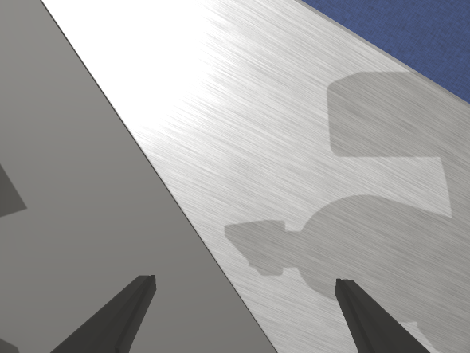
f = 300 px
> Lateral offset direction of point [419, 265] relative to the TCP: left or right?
right
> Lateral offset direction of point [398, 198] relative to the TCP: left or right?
right
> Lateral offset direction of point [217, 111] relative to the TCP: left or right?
left
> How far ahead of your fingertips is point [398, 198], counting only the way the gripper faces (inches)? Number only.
2.4
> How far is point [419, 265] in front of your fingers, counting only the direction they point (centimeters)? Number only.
6.3
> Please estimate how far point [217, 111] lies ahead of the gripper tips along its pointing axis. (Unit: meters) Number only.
0.056
